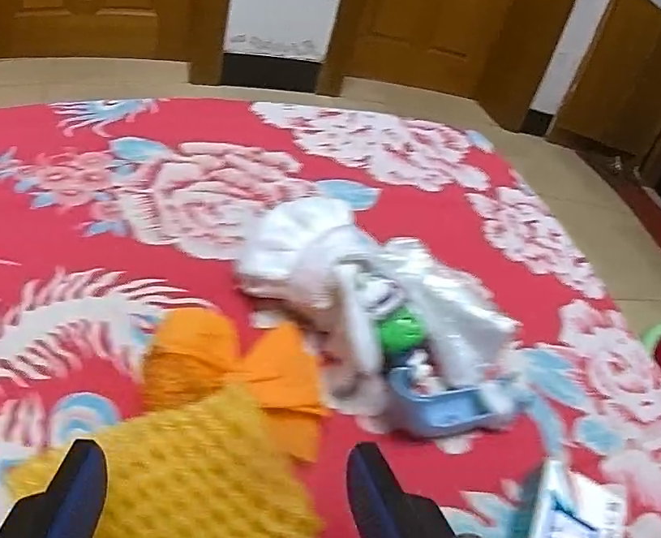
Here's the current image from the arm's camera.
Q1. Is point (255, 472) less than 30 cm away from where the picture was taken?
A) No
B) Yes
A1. B) Yes

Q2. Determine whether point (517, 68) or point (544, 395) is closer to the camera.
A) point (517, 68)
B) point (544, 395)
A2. B) point (544, 395)

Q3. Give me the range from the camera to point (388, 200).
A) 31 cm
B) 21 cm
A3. A) 31 cm

